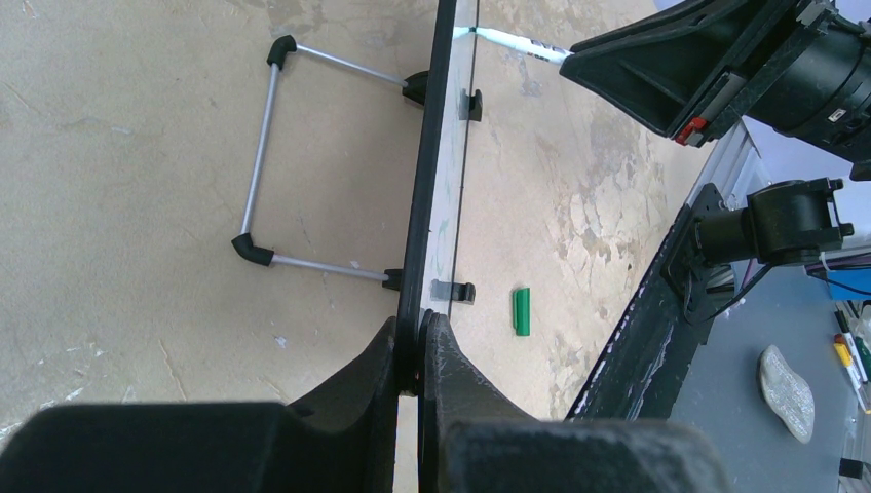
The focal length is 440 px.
the white marker seen at (545, 51) separation from fingertips: 8.8in
the green marker seen at (521, 295) horizontal side vs hand: right
axial distance tip to the green marker seen at (521, 295): 5.9in
